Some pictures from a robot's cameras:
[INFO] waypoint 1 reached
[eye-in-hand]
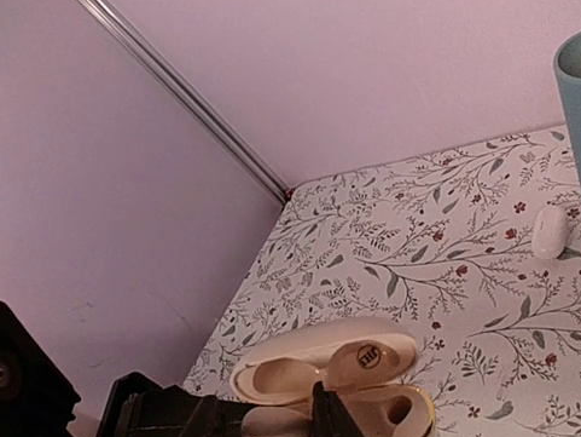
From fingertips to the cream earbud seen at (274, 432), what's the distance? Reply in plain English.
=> Estimated at 0.3 inches.
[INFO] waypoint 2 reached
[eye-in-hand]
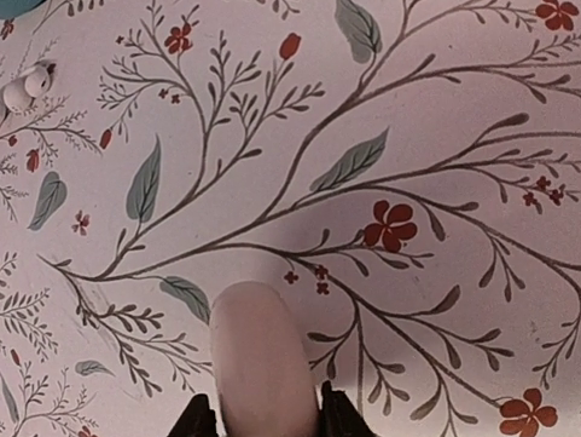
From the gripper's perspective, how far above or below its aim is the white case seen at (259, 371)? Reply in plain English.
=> Offset is 0.5 inches up.
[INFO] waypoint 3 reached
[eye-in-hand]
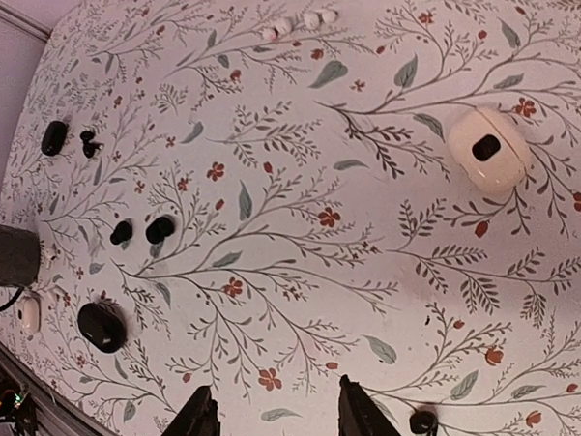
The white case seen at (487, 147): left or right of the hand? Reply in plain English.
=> right
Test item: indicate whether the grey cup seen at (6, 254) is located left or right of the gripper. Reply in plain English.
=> Hmm, left.
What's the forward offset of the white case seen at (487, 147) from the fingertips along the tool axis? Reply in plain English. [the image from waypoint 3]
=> 4.0 inches from the fingertips.
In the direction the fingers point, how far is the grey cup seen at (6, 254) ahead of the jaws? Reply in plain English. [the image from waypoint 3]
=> 9.0 inches forward.
